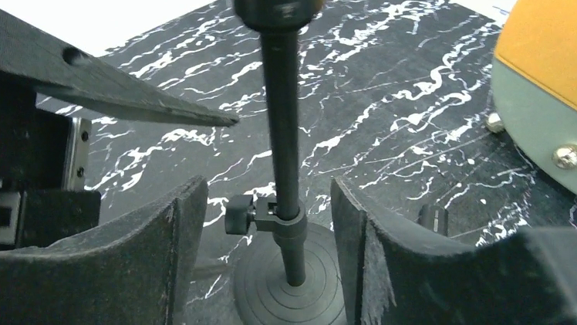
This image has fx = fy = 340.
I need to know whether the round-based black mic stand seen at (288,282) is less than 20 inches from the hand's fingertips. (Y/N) Y
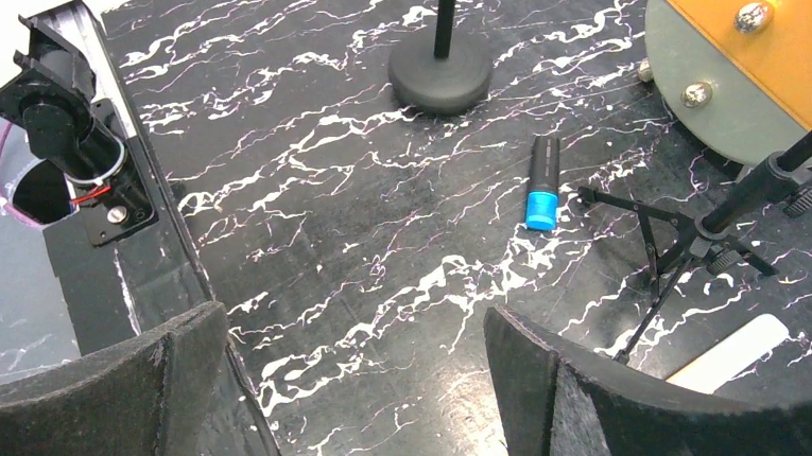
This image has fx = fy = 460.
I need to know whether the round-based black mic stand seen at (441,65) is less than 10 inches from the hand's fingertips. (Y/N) N
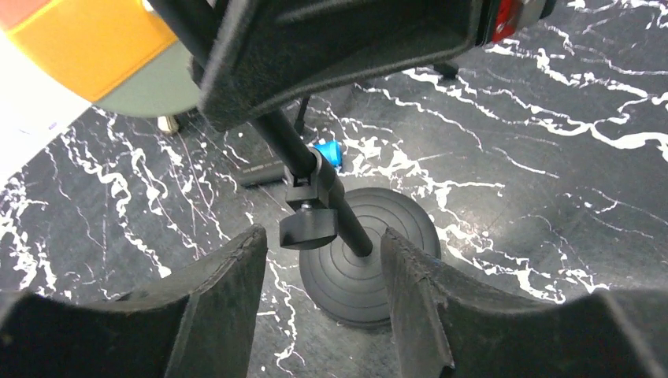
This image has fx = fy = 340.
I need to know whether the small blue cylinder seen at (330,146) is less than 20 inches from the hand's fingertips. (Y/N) Y
